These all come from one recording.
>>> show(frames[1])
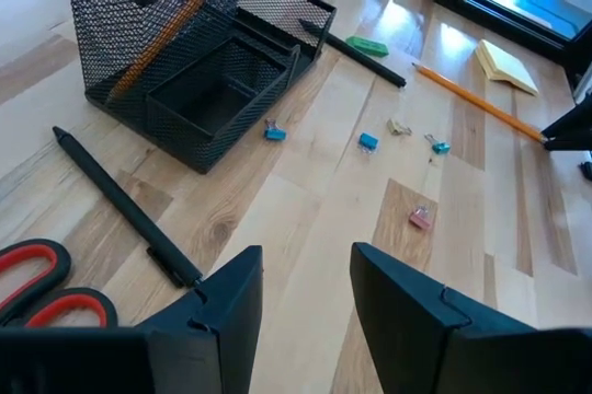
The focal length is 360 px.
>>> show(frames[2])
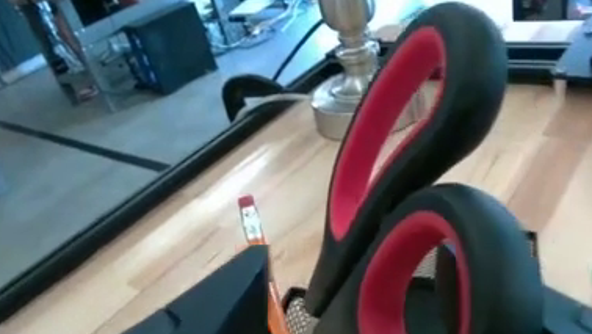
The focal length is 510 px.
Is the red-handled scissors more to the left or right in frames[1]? Left.
